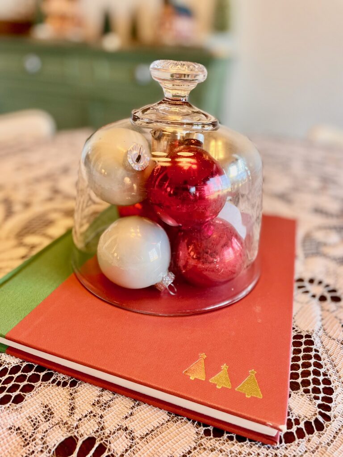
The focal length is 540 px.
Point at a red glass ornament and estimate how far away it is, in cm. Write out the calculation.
Position in the image: (188, 186)
Opposite edges: (176, 225), (201, 143)
Size in the image = √((201 − 176)² + (225 − 143)²) = 86 px
Actual size ≈ 6.1 cm
Depth = focal length × actual size / size in the image = 540 × 6.1 / 86 = 38.3 cm
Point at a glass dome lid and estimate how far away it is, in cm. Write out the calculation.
Position in the image: (168, 206)
Opposite edges: (162, 314), (177, 62)
Size in the image = √((177 − 162)² + (314 − 62)²) = 252 px
Actual size ≈ 18.7 cm
Depth = focal length × actual size / size in the image = 540 × 18.7 / 252 = 40.1 cm
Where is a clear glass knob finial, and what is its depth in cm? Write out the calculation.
Position in the image: (177, 77)
Opposite edges: (151, 74), (204, 79)
Size in the image = √((204 − 151)² + (79 − 74)²) = 53 px
Actual size ≈ 3.9 cm
Depth = focal length × actual size / size in the image = 540 × 3.9 / 53 = 39.7 cm
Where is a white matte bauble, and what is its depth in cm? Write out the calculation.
Position in the image: (117, 165)
Opposite edges: (109, 126), (127, 204)
Size in the image = √((127 − 109)² + (204 − 126)²) = 80 px
Actual size ≈ 5.9 cm
Depth = focal length × actual size / size in the image = 540 × 5.9 / 80 = 39.8 cm
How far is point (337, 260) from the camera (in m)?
0.488
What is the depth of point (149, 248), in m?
0.383
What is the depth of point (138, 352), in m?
0.344
